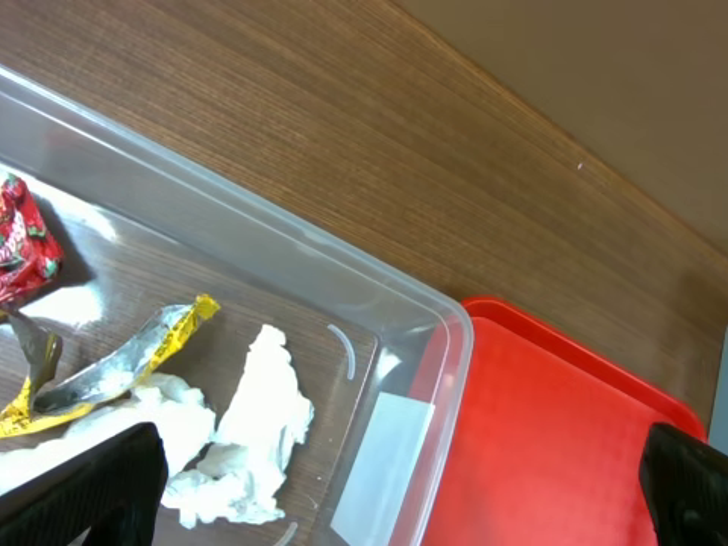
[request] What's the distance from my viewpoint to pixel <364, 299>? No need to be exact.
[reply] From the viewpoint of this photo, pixel <364, 299> is 28 centimeters away.
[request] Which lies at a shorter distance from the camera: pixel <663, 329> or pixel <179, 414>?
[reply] Of pixel <663, 329> and pixel <179, 414>, the lower depth value goes to pixel <179, 414>.
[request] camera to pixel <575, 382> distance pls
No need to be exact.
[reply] The distance between the camera and pixel <575, 382> comes out to 39 centimeters.
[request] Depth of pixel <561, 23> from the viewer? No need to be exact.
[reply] The estimated depth of pixel <561, 23> from the camera is 34 centimeters.
